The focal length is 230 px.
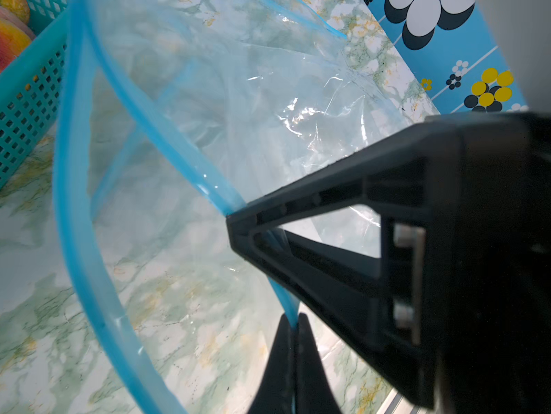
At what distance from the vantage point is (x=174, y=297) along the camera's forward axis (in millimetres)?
279

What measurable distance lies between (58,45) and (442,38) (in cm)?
67.9

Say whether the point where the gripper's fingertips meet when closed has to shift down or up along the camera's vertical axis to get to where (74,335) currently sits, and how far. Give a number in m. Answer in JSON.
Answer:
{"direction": "down", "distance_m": 0.073}

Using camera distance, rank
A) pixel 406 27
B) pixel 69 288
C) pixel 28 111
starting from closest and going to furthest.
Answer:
pixel 28 111 → pixel 69 288 → pixel 406 27

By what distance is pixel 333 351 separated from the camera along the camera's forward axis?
12.52 inches

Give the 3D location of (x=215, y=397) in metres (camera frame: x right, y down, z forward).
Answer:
(-0.065, 0.195, 0.268)

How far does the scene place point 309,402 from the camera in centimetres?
5.9

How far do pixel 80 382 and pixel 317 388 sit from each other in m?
0.29

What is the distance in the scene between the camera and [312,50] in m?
0.44

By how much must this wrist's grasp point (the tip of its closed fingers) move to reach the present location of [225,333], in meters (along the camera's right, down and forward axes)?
(-0.064, 0.093, 0.188)

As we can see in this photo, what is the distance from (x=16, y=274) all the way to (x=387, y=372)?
338mm

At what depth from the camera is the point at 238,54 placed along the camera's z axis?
0.39 meters

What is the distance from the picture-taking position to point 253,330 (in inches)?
11.59

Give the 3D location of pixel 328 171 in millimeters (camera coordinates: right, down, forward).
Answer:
(17, -11, 73)

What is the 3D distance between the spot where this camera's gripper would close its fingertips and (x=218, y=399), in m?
0.24

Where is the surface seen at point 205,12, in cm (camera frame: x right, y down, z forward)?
(-11.9, -31.1, 38.8)

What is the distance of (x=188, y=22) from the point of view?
0.37 meters

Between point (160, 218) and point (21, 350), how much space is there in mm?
156

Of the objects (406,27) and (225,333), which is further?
(406,27)

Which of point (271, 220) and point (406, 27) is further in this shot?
point (406, 27)

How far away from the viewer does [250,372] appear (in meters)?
0.28

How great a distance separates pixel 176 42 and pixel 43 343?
15.12 inches

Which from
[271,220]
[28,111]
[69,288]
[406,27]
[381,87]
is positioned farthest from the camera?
[406,27]

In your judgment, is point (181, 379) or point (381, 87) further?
point (381, 87)

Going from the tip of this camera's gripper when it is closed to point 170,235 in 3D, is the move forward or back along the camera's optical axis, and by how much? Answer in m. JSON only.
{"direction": "forward", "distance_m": 0.195}

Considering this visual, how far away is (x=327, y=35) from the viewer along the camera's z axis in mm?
465

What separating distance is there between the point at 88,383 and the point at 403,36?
0.82m
